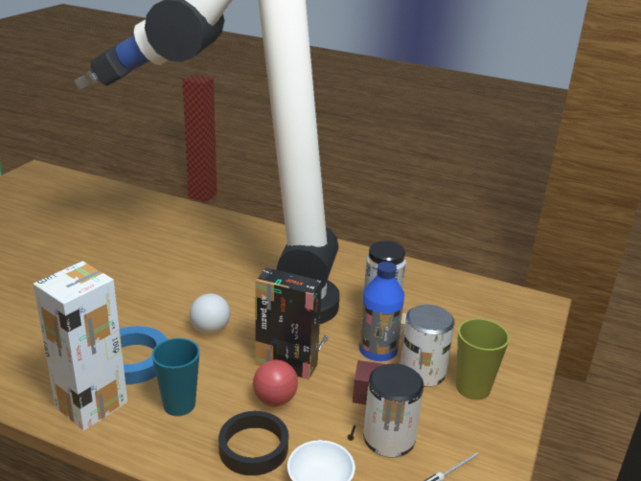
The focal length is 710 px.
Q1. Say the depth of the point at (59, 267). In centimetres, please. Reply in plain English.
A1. 134.4 centimeters, roughly.

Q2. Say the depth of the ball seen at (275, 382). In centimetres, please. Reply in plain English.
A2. 101.2 centimeters, roughly.

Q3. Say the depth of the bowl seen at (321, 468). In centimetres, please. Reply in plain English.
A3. 94.9 centimeters, roughly.

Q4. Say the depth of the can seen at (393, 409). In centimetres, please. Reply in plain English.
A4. 92.5 centimeters, roughly.

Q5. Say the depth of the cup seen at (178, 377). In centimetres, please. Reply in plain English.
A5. 98.1 centimeters, roughly.

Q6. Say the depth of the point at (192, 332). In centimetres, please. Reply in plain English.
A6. 119.2 centimeters, roughly.

